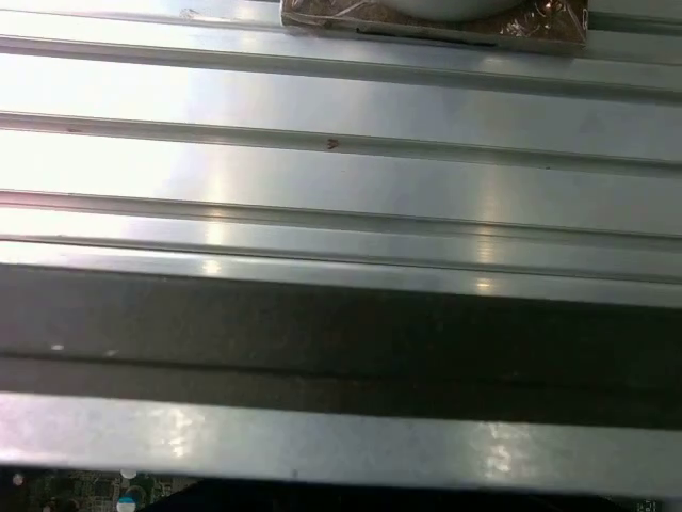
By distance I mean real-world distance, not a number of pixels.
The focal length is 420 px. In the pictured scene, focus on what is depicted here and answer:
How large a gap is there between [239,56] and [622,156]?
0.687 feet

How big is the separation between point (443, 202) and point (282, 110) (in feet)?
0.316

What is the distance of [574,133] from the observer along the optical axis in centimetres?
22.3

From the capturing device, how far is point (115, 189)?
213 millimetres

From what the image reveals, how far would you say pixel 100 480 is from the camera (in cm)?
18.1

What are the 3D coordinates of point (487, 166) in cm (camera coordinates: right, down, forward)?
(7.8, -4.9, 22.1)

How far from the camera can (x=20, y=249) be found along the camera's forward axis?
8.37 inches

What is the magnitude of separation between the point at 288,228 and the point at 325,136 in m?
0.053

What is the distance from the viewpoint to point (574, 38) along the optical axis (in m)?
0.217

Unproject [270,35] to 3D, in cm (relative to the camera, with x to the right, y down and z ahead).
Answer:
(-3.6, -11.8, 22.1)

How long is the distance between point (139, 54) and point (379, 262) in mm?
167

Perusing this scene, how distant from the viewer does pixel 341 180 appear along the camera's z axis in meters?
0.220

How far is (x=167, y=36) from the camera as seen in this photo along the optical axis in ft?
0.719

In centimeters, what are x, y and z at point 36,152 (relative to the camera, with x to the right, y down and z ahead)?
(-15.4, -5.5, 21.3)

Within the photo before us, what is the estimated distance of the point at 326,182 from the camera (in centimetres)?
21.9

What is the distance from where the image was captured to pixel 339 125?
0.221m

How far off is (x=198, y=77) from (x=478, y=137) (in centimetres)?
15.0

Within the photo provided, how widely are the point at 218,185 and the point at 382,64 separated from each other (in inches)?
4.20
